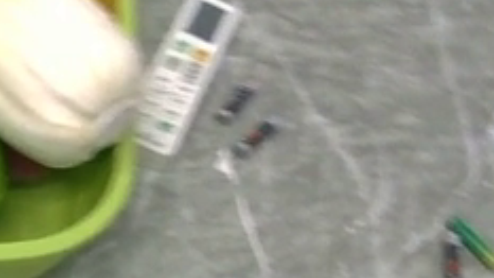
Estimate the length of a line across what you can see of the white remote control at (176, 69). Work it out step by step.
Actual span ≈ 4.0 cm
Opposite edges: (154, 59), (209, 86)
Span in pixels = √((209 - 154)² + (86 - 59)²) = 61 px
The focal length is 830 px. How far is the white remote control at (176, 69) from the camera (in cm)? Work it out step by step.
Depth = focal length · actual span / span in pixels = 830 · 4.0 / 61 = 54.4 cm
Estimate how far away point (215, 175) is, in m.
0.530
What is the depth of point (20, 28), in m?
0.359
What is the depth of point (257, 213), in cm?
52.5
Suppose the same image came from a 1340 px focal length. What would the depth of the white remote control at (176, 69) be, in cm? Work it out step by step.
Depth = focal length · actual span / span in pixels = 1340 · 4.0 / 61 = 87.9 cm
